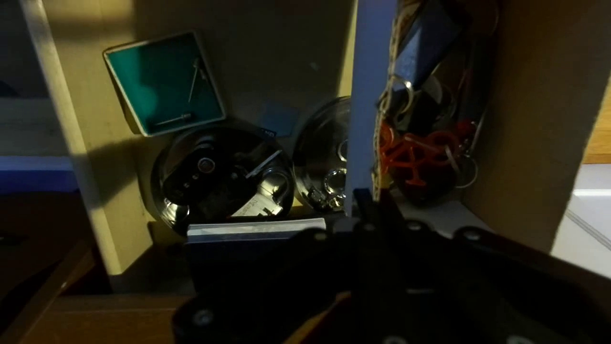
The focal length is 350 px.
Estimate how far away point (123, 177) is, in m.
0.30
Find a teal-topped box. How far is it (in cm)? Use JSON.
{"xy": [160, 67], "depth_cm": 27.5}
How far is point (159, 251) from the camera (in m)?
0.36
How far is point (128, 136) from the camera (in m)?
0.30
